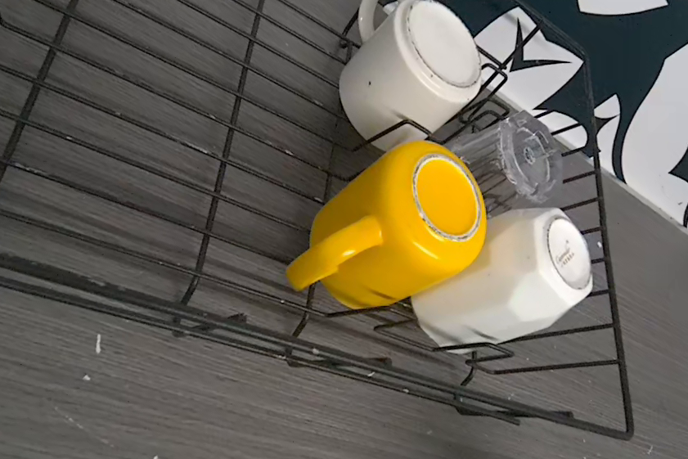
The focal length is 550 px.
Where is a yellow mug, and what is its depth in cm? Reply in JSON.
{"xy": [401, 227], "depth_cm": 29.4}
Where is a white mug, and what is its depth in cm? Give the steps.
Pixel: (412, 70)
Endpoints: (354, 53), (477, 88)
Apparent size = √((477 - 354)² + (88 - 53)²) = 128 px
True size ≈ 9.3 cm
Depth = focal length · true size / apparent size = 550 · 9.3 / 128 = 40.0 cm
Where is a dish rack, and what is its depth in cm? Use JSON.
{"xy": [58, 81], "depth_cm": 32.8}
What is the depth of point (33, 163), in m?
0.304
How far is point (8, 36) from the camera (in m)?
0.320
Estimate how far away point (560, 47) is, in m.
0.617
